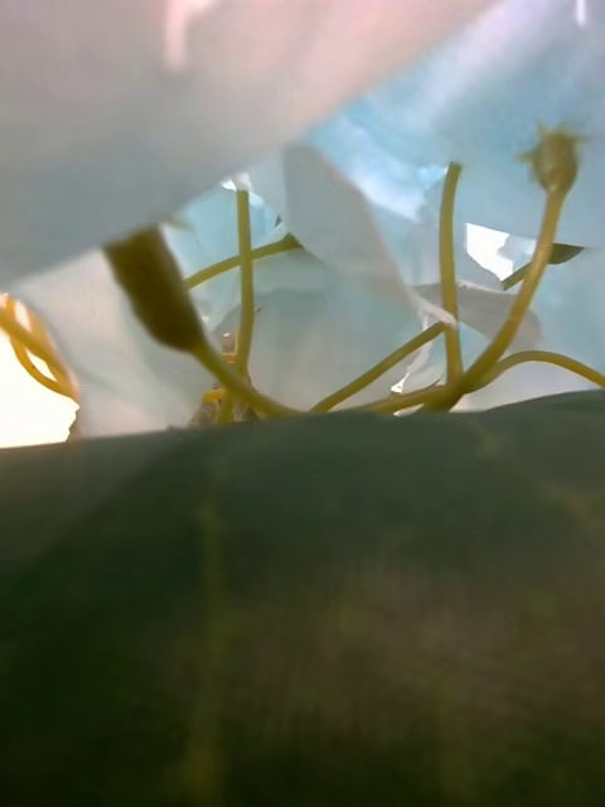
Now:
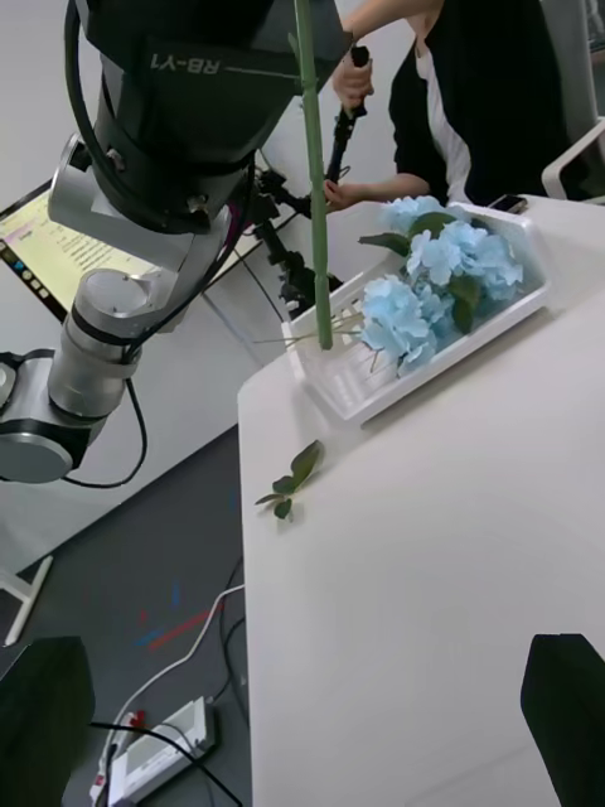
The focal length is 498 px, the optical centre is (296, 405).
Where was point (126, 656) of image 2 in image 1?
out of view
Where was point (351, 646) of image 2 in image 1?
out of view
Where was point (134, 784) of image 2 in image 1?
out of view
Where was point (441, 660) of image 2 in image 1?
out of view
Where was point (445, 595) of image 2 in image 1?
out of view
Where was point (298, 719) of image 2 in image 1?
out of view
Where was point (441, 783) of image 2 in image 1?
out of view
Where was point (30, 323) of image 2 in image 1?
out of view
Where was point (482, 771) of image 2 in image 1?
out of view
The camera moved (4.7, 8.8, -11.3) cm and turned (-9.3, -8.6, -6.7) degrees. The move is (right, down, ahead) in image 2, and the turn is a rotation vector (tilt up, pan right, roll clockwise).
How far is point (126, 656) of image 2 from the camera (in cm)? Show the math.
In image 1: out of view, so can't triangulate
Estimated depth ~ 189.7 cm
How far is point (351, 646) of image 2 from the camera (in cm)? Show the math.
In image 1: out of view, so can't triangulate
Estimated depth ~ 47.0 cm
